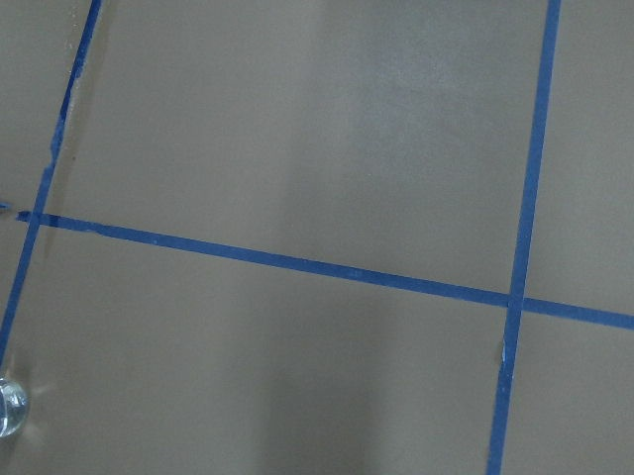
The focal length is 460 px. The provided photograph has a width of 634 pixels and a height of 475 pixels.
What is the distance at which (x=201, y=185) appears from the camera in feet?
1.268

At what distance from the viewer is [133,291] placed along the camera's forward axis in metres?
0.380

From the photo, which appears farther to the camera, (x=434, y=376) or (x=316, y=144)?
(x=316, y=144)

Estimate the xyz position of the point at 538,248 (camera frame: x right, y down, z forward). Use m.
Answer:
(0.167, 0.010, 0.348)

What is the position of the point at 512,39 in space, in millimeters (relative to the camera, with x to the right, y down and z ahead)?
(159, -161, 374)

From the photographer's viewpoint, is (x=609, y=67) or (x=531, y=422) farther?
(x=609, y=67)

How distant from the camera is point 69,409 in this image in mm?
371

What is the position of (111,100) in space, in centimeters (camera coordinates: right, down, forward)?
(-18.4, -12.1, 40.8)

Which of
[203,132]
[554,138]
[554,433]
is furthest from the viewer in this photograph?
[203,132]

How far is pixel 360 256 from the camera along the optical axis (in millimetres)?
363

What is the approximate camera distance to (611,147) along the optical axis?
353mm

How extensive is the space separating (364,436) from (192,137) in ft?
0.919

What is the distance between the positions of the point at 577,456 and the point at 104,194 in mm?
422

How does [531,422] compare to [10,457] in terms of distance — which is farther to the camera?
[10,457]

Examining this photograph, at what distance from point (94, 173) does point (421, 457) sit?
1.158 ft

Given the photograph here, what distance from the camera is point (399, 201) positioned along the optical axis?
365 millimetres

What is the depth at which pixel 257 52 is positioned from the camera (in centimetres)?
39.8

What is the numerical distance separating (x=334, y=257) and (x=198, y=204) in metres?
0.123

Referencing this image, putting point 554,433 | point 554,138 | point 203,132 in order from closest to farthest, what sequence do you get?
point 554,433 → point 554,138 → point 203,132

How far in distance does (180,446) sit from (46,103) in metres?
0.323

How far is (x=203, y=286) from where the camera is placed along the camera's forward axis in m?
0.374

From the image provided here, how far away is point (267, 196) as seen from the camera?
0.378m

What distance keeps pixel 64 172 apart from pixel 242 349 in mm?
222
